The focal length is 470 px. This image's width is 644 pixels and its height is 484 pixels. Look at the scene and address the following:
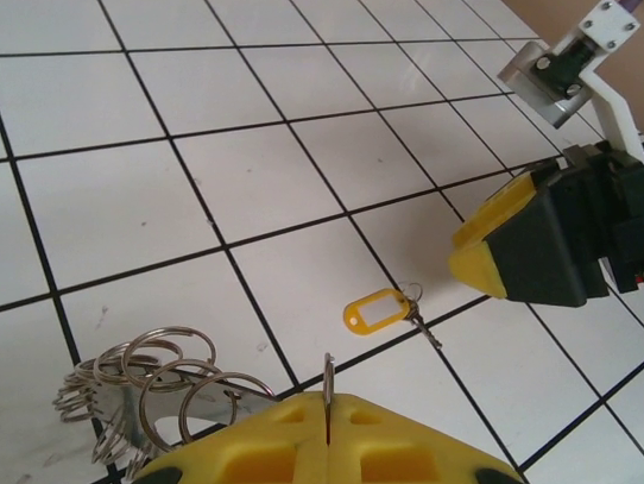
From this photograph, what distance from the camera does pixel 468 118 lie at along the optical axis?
493mm

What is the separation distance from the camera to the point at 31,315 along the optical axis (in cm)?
23.7

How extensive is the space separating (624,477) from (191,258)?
0.308 m

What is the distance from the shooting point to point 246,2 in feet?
1.576

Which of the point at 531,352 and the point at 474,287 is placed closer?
the point at 474,287

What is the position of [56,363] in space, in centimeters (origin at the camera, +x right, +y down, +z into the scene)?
(-13.1, 6.0, 22.9)

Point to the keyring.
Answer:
(145, 390)

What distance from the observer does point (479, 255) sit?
0.801 ft

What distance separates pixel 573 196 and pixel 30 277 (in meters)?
0.280

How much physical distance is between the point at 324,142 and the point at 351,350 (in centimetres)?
18.4

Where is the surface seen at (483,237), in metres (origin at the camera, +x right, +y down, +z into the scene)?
(0.083, -0.003, 0.244)

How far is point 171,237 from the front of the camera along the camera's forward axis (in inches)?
11.49

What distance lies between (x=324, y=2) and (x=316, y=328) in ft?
1.340

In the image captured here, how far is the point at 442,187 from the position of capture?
40.9cm

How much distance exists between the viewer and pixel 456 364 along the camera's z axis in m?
0.307

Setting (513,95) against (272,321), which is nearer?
(272,321)

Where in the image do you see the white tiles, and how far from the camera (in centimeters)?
(178, 196), 31.1 centimeters

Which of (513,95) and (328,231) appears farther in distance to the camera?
(513,95)

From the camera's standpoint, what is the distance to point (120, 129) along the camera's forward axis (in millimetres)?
329
